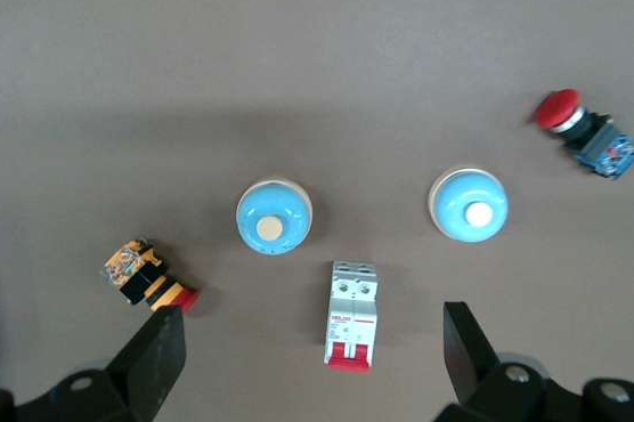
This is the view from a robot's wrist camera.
Q1. Determine if the end effector, advanced 9 cm along its pointing direction, would still be short of the breaker at [352, 330].
A1. yes

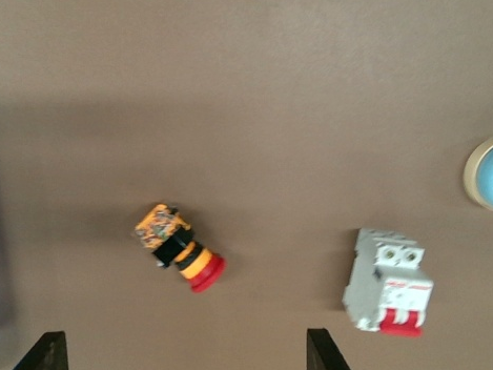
Q2. Determine if the end effector, advanced 30 cm along its pointing direction, would still be short of the orange-and-red button at [180, 247].
A2. no

